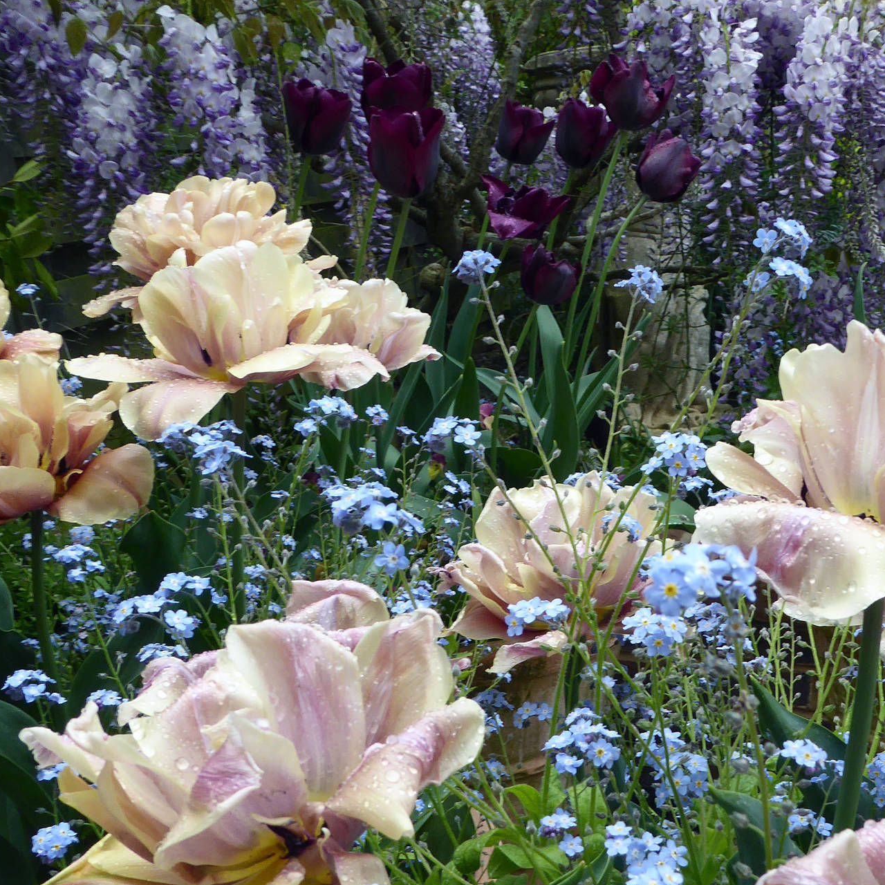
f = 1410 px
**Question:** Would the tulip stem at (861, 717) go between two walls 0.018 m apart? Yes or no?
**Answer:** yes

